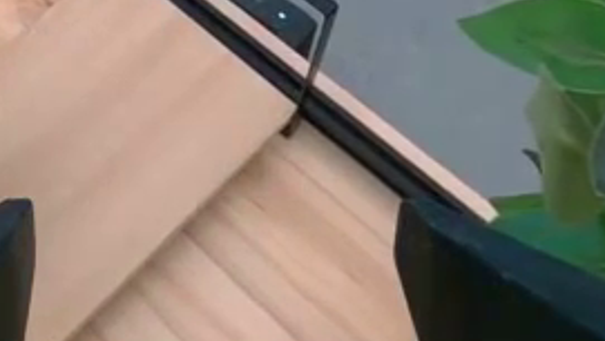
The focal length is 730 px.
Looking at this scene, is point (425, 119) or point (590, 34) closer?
point (590, 34)

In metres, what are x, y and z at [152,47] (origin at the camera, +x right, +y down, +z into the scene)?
(-0.113, -0.093, 0.538)

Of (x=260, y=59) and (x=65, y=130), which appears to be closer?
(x=65, y=130)

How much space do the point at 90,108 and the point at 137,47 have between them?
0.060 m

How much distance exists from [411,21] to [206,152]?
1181mm

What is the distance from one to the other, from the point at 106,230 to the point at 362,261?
0.187 metres

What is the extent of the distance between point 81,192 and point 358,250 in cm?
20.5

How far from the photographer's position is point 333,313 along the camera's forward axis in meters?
0.537

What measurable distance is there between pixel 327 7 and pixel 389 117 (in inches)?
44.57

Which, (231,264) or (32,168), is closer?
(32,168)

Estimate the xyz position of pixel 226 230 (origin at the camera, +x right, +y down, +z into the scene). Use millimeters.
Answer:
(-57, 44, 545)

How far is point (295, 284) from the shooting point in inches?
21.23

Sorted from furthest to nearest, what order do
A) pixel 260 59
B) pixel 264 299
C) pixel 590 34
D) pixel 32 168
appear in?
pixel 260 59, pixel 264 299, pixel 32 168, pixel 590 34

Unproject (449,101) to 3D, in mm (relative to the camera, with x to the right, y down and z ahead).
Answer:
(292, -145, 1567)

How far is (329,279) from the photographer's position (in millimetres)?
544

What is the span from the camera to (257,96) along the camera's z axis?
53.6 centimetres

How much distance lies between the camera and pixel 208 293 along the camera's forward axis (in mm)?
529

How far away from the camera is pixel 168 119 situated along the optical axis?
0.522 metres

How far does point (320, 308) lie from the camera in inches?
21.09

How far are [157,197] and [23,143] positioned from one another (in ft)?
0.348

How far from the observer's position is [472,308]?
94 mm

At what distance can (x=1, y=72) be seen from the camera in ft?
1.695

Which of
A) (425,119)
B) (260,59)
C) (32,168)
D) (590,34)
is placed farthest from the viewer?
(425,119)
